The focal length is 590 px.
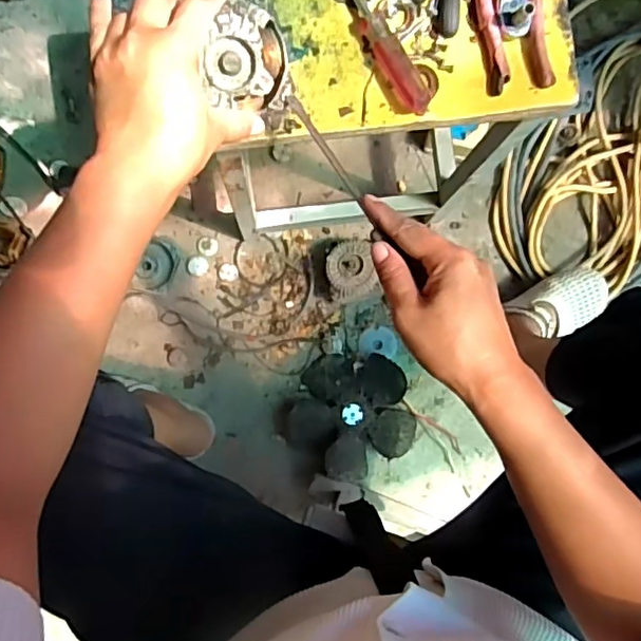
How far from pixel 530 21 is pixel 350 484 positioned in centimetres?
63.4

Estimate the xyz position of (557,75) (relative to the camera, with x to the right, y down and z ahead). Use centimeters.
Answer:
(19.5, -20.1, 50.3)

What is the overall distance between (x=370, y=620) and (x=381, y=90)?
1.326 ft

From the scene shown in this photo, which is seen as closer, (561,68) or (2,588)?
(2,588)

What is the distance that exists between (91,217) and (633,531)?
1.208 feet

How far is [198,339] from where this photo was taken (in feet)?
2.994

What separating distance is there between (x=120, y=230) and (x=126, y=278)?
0.027 m

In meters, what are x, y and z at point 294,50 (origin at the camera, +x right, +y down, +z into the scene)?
(-0.022, -0.222, 0.504)

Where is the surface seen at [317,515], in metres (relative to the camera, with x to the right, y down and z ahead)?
(-0.003, 0.202, 0.600)

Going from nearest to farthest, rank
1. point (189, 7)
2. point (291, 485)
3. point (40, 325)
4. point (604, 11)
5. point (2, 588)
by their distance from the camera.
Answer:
1. point (2, 588)
2. point (40, 325)
3. point (189, 7)
4. point (291, 485)
5. point (604, 11)

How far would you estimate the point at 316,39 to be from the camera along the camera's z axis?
20.00 inches

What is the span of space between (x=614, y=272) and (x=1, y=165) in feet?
3.059

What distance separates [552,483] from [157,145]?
314 millimetres

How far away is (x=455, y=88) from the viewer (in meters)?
0.509

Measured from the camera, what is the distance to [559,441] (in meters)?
0.366

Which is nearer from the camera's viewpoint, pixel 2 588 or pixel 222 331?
pixel 2 588

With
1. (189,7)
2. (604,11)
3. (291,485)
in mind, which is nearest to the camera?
(189,7)

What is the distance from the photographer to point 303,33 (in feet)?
1.665

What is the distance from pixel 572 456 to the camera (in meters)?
0.364

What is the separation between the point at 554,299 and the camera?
34.27 inches

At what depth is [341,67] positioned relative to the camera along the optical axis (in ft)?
1.662

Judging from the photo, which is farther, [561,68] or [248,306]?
[248,306]

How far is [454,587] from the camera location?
43.5 centimetres
